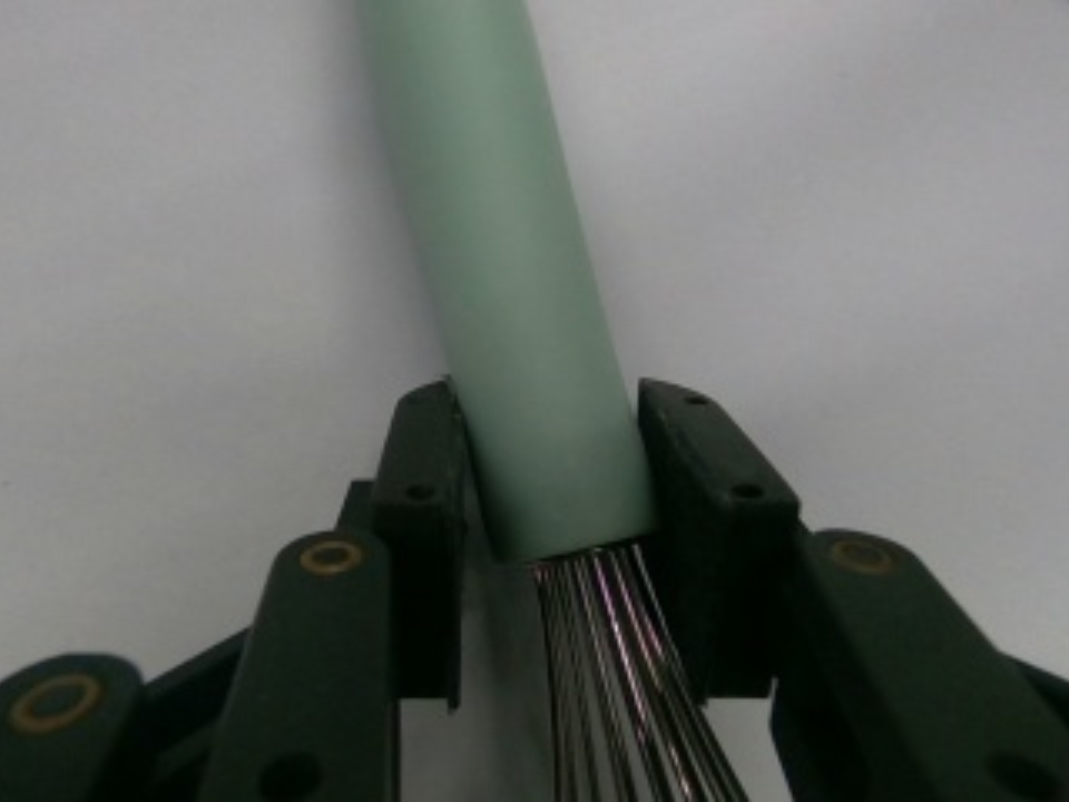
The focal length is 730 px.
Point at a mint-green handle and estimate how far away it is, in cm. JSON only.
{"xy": [452, 48], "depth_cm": 8.5}
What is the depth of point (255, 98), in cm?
12.0
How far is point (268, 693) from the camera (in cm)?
5.5
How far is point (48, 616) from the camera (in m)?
0.106
